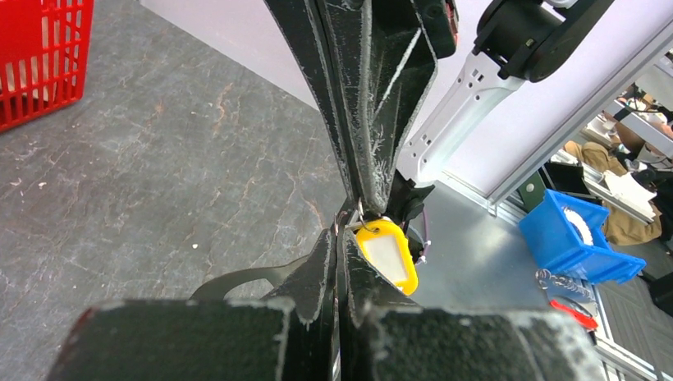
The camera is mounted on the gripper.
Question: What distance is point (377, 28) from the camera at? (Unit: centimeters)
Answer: 14.9 cm

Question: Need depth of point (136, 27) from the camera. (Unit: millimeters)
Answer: 762 mm

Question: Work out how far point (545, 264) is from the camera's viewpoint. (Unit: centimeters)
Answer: 75.3 cm

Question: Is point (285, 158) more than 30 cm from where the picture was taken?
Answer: yep

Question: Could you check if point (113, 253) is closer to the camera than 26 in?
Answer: yep

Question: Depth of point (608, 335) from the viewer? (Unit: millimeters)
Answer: 696 mm

